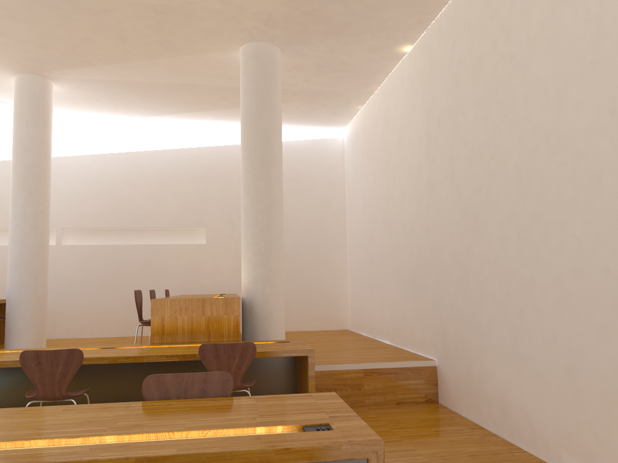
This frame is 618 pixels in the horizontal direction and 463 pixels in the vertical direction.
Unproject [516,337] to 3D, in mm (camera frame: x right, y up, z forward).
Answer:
(1365, -699, 3514)

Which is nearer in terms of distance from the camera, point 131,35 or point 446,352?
point 446,352

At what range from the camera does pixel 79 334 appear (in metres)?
7.89

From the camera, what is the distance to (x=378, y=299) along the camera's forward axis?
678 centimetres

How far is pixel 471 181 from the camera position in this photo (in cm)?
416

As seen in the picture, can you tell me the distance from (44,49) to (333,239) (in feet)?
15.7

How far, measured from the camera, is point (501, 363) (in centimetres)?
371

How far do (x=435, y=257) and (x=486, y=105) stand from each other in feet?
5.02

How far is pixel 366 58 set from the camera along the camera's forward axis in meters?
5.78

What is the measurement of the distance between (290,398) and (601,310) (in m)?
1.66

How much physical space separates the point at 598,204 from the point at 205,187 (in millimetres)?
6473

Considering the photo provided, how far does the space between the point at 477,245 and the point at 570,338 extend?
1214mm

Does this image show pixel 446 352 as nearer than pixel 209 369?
No

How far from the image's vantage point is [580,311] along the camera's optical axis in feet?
9.44

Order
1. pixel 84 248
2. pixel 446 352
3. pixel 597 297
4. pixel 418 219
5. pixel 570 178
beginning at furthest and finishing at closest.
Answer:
pixel 84 248 > pixel 418 219 > pixel 446 352 > pixel 570 178 > pixel 597 297

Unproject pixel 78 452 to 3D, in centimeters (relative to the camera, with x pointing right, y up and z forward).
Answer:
(-66, -63, 153)

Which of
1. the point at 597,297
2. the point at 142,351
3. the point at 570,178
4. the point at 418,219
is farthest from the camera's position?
the point at 418,219

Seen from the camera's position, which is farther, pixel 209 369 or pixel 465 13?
pixel 465 13

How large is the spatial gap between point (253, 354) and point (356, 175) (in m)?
4.69

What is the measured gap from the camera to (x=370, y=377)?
4.77 m

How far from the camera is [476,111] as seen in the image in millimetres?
4072

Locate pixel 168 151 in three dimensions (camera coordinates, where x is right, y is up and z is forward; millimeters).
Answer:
(-2201, 1249, 8359)

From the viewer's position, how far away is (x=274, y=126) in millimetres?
5374
